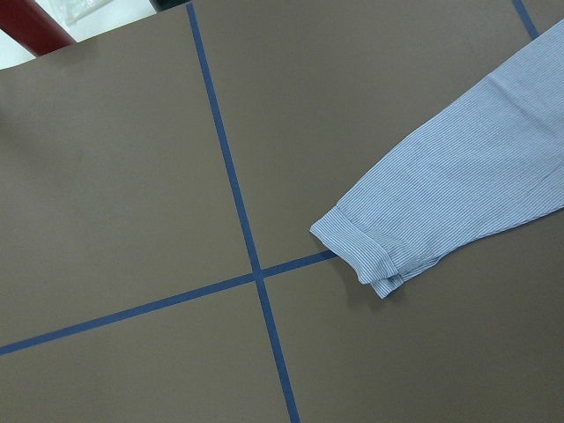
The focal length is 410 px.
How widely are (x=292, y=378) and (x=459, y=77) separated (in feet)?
1.325

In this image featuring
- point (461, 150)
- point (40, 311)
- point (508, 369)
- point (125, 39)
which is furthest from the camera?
point (125, 39)

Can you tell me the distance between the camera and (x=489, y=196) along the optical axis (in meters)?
0.458

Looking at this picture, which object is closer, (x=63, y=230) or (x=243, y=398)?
(x=243, y=398)

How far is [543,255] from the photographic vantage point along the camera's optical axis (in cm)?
43.8

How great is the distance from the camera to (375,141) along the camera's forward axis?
0.494m

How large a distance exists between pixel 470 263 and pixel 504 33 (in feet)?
0.939

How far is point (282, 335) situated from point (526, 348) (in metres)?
0.255

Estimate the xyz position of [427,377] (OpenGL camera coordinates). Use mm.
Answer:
(152, -172, -429)

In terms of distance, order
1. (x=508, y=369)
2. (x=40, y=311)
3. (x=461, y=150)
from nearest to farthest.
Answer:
(x=508, y=369) → (x=461, y=150) → (x=40, y=311)

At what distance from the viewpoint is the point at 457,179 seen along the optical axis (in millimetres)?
468

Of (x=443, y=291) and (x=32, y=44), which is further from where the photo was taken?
(x=32, y=44)

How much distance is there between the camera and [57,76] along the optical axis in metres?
0.583

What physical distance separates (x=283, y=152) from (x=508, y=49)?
299 mm

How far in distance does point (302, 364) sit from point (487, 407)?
192mm

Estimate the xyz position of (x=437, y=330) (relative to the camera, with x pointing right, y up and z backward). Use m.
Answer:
(0.166, -0.124, -0.438)

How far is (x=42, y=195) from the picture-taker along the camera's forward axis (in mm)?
545

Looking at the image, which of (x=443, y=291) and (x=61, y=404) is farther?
(x=61, y=404)

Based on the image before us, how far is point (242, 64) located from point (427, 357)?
42.0cm

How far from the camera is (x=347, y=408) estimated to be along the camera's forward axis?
0.434 metres

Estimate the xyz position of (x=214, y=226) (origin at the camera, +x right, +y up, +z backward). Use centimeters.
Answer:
(-8.3, -1.5, -49.9)

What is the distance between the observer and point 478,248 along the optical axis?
0.449 m

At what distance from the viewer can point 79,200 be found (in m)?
0.535
